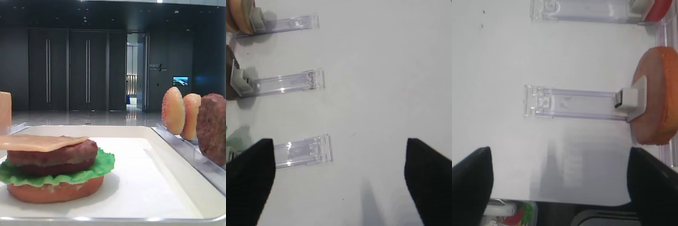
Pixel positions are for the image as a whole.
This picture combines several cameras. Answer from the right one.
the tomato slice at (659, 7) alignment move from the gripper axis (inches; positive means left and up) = -4.6, 2.9
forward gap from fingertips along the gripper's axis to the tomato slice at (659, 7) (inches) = 7.3
